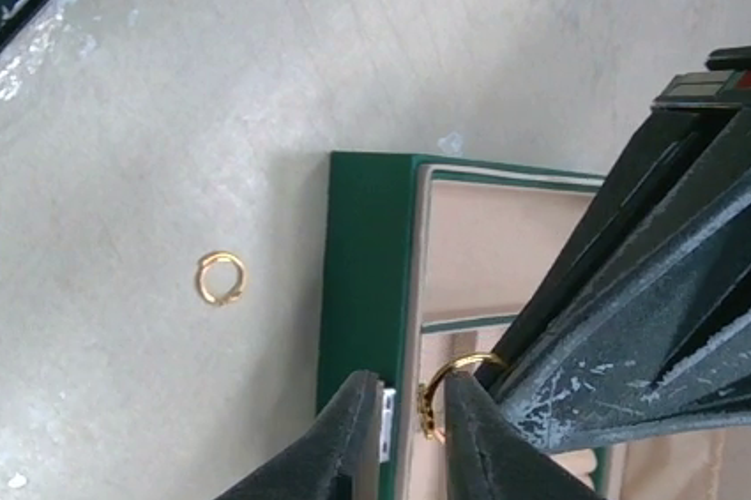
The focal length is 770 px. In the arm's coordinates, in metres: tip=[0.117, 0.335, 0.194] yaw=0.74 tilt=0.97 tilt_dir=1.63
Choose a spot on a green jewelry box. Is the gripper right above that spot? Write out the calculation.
Green jewelry box: at (449, 227)
Spot straight below the gripper: (74, 271)
Gap right in the picture ≈ 0.153 m
Gap up in the picture ≈ 0.009 m
Picture right, in the arm's axes = (cos(yaw), sin(yaw)) = (cos(0.74), sin(0.74)) = (0.738, 0.674)
Picture up, in the arm's axes = (-sin(yaw), cos(yaw)) = (-0.674, 0.738)
Move = gap right × picture right + gap up × picture up = 0.153 × (0.738, 0.674) + 0.009 × (-0.674, 0.738) = (0.107, 0.110) m
Target = tip + move = (0.117, 0.335) + (0.107, 0.110) = (0.224, 0.445) m
Length of the move = √(0.107² + 0.110²) = 0.153 m
Lined up (within 0.02 m)? 0.153 ≥ 0.02, so no
